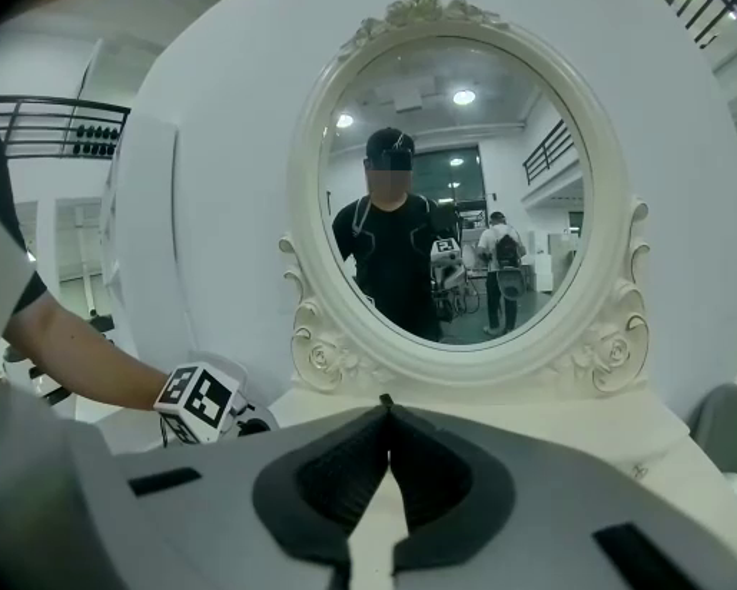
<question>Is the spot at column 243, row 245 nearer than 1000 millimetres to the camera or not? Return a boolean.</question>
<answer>True</answer>
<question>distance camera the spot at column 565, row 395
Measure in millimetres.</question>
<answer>Looks like 253 millimetres.</answer>
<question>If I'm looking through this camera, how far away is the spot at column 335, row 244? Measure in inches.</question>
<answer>Close to 14.7 inches.</answer>
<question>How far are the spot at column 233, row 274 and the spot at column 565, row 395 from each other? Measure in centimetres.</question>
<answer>It's about 82.8 centimetres.</answer>
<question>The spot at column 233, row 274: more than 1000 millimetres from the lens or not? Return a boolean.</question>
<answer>False</answer>
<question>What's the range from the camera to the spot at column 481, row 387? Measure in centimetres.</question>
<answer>Approximately 30.3 centimetres.</answer>
